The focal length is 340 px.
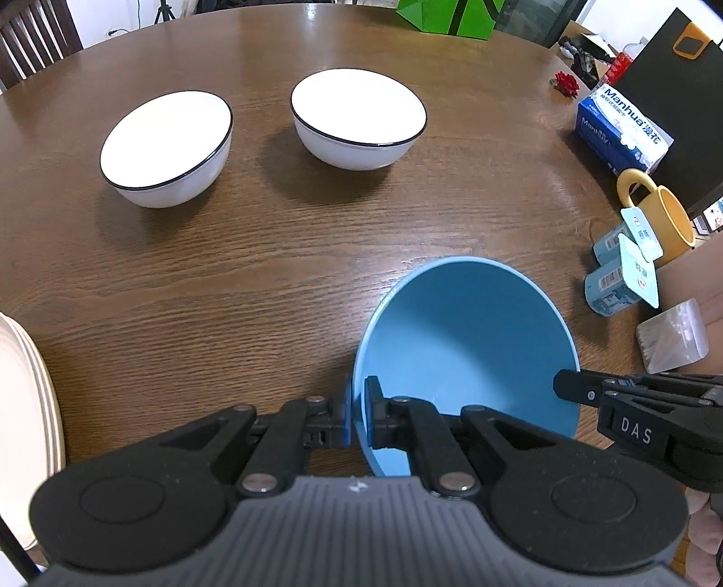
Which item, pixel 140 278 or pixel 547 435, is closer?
pixel 547 435

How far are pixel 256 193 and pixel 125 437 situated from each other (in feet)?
0.727

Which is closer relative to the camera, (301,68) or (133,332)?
(133,332)

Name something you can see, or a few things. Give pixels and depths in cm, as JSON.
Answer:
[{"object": "table", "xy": [271, 271], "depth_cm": 24.5}]

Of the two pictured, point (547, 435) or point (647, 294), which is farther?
point (647, 294)

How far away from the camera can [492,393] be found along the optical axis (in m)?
0.213

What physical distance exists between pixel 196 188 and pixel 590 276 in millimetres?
373

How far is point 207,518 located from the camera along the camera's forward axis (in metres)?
0.045

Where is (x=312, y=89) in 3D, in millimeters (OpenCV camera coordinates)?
(-42, -188, 256)

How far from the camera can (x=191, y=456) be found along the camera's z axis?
6.3 centimetres

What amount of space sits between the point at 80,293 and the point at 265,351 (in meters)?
0.172

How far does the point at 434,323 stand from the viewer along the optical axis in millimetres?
210

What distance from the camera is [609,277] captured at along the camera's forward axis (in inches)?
10.13

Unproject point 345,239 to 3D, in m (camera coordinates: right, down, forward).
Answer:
(-0.011, -0.049, 0.266)

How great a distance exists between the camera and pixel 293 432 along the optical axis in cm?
8.1

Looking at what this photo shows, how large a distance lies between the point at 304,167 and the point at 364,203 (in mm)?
66

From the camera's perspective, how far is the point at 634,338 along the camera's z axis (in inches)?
11.45

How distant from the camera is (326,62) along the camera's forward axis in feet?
1.187
